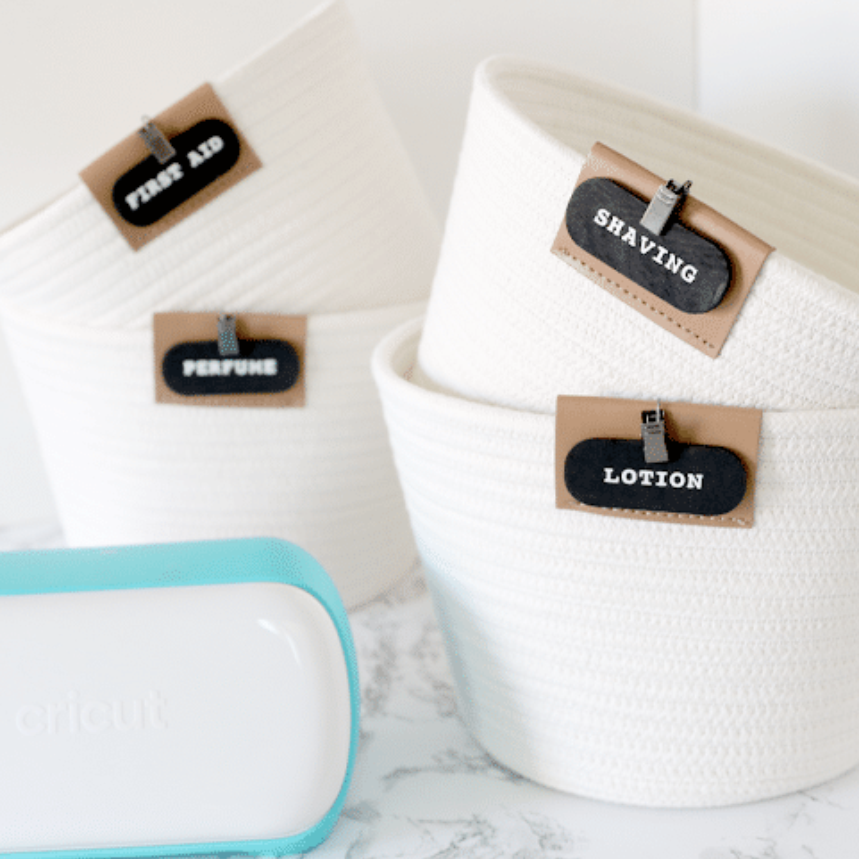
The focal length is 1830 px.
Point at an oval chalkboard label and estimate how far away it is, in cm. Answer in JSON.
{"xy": [654, 481], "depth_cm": 82.7}
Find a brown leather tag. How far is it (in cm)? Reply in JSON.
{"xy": [658, 254], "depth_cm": 80.6}
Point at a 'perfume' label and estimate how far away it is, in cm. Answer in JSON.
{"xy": [229, 370], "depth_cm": 106.3}
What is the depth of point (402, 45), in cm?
134.7
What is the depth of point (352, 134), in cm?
107.7
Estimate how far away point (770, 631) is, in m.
0.858
